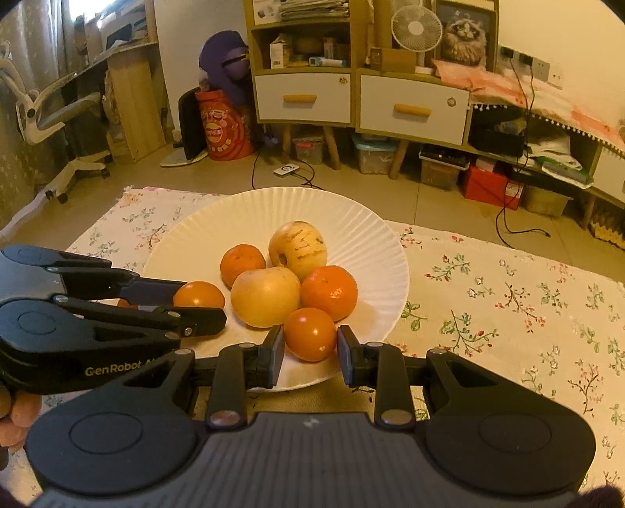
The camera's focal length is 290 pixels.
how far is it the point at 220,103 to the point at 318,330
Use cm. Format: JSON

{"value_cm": 122.2}

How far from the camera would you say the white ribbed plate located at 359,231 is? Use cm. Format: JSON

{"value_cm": 25.0}

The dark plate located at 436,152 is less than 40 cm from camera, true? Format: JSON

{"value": null}

